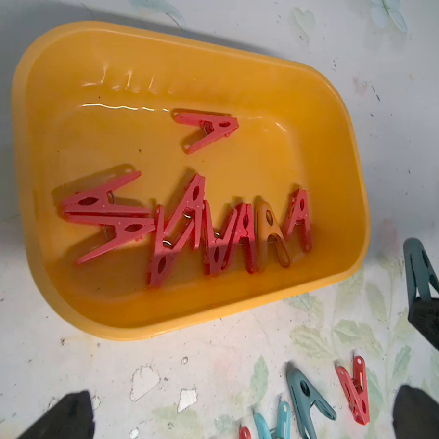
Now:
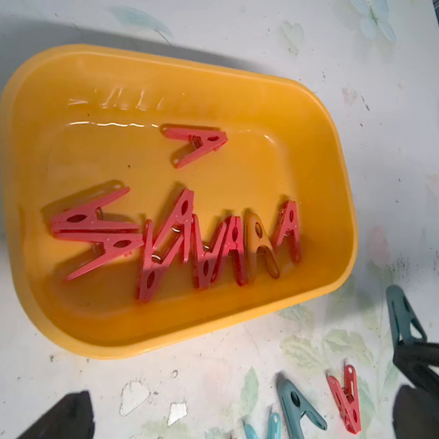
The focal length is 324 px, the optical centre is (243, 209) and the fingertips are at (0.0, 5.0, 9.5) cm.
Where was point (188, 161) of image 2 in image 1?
[199, 147]
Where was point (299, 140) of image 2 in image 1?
[310, 128]
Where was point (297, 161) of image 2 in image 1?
[308, 149]
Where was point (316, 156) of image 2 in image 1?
[327, 143]
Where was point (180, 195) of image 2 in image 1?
[191, 181]
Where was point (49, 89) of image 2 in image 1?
[61, 69]
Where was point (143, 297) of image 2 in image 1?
[154, 282]
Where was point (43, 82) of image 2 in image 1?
[55, 60]
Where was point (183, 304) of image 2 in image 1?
[194, 290]
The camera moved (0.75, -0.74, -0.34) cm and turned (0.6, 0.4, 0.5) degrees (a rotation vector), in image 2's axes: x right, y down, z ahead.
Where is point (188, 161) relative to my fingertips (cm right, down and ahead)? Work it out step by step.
Match in image 1: (199, 147)
Lens distortion: small, but non-square pixels can throw off triangulation
Estimated depth ≈ 27.1 cm
Right of the camera ≈ -4.6 cm
Down from the camera ≈ -3.7 cm
Offset = (right, down, depth) − fingertips = (-4.6, -3.7, 27.1) − (0.0, 5.0, 9.5) = (-4.6, -8.7, 17.6) cm
Is that point where the fingertips would close? no
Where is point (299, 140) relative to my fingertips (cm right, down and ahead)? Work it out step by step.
Match in image 1: (310, 128)
Lens distortion: small
Corrected for the turn = (310, 128) rotated by (-0.6, -0.4, -0.5) degrees = (307, 131)
Disparity in y = 131 − 140 = -9 px, too small to triangulate
Estimated depth ≈ 31.0 cm
Right of the camera ≈ 5.4 cm
Down from the camera ≈ -6.1 cm
Offset = (right, down, depth) − fingertips = (5.4, -6.1, 31.0) − (0.0, 5.0, 9.5) = (5.4, -11.1, 21.5) cm
Is that point where the fingertips would close? no
